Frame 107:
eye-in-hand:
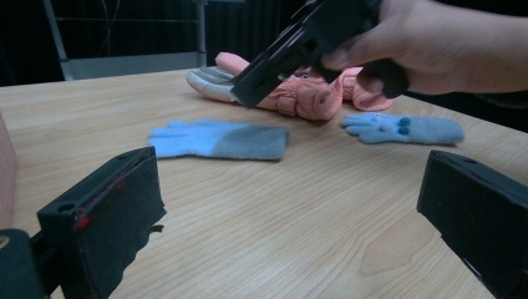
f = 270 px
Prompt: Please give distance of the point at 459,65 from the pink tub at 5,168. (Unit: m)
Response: 0.325

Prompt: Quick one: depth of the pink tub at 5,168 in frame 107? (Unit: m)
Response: 0.181

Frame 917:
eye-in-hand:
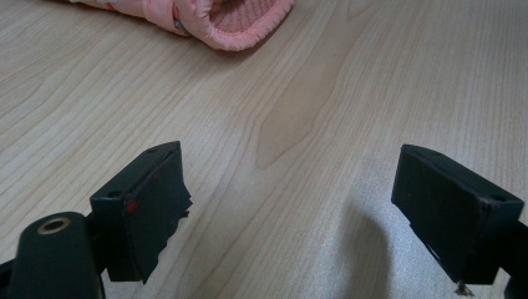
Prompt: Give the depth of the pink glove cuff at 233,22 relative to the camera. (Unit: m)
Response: 0.157

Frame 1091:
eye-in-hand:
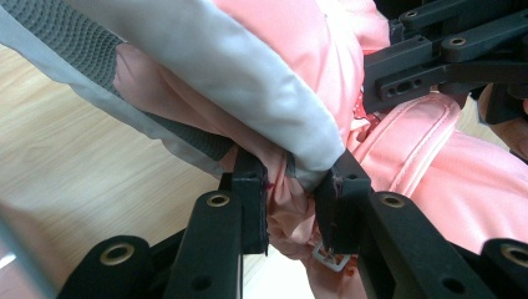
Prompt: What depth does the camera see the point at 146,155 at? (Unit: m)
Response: 0.256

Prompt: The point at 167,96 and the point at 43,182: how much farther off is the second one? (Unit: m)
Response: 0.141

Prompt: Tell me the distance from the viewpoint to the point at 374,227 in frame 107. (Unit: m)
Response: 0.186

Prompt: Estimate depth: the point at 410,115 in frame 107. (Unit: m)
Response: 0.390

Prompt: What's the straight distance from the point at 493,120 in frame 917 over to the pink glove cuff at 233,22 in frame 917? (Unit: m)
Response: 0.148

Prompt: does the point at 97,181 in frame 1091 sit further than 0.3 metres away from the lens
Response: no

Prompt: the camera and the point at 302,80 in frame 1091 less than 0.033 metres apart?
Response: no

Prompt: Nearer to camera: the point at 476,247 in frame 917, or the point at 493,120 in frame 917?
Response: point at 476,247 in frame 917

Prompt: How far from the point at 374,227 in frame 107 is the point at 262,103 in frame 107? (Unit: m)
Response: 0.214

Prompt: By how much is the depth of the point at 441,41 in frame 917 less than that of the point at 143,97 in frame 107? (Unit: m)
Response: 0.209

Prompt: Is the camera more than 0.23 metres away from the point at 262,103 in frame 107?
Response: yes

